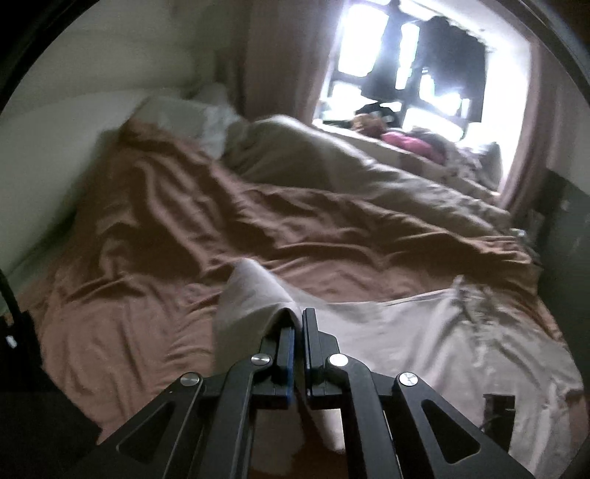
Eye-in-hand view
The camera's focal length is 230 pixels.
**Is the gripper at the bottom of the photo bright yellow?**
No, the gripper is black.

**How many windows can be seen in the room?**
One

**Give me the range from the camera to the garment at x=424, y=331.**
The camera is 37.3 cm from the garment at x=424, y=331.

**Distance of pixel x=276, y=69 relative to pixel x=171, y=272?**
Close to 115.3 cm.

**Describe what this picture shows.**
A black robotic gripper is holding up part of a pale piece of fabric over a bed with rumpled brown bedding, with a bright window and dark hanging clothes in the background.

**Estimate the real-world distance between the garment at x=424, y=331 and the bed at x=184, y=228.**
Roughly 52.1 cm.

